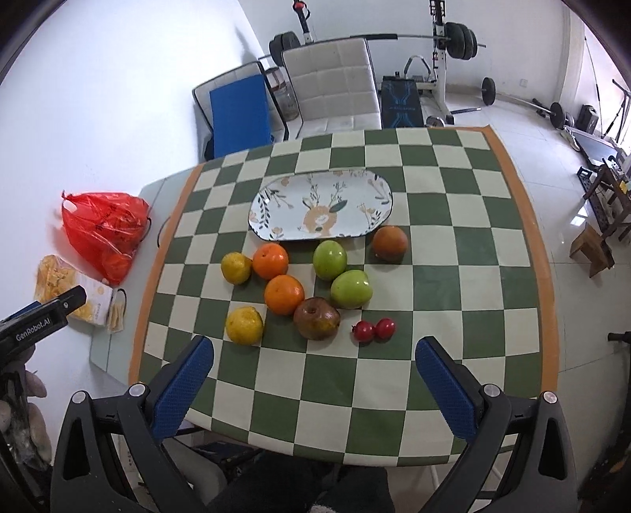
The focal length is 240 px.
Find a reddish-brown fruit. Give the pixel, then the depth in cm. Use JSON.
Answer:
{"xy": [389, 243], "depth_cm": 34.3}

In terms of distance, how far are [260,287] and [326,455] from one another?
30.6 cm

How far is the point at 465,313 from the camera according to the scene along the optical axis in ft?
1.032

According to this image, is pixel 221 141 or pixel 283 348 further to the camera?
pixel 221 141

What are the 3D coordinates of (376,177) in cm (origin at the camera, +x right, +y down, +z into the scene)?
(11.9, -16.9, 42.4)

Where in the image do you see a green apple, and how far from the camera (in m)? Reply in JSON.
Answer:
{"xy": [329, 259], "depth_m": 0.359}

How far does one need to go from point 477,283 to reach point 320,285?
0.263m

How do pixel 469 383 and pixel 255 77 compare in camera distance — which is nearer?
pixel 469 383

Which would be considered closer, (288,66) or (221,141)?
(288,66)

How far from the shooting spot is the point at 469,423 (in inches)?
2.24

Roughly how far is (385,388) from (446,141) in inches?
21.09

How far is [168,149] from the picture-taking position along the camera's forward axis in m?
0.869

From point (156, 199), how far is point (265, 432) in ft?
2.488

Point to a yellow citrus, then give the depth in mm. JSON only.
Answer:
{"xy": [236, 267], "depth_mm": 406}

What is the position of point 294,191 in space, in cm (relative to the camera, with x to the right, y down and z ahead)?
(-3.9, -15.7, 48.5)

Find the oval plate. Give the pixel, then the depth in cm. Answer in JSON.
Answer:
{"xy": [322, 205], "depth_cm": 45.4}

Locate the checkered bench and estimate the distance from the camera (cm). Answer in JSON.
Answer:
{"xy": [454, 253], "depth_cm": 35.6}

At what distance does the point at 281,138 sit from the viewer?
109.5 cm

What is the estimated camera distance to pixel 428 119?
1.351 m

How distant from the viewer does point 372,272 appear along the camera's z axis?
38.4 cm

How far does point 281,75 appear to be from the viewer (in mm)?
1552

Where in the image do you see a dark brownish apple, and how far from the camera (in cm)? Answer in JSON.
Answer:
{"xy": [316, 318], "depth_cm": 32.5}

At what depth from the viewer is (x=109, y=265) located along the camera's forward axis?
1.710ft
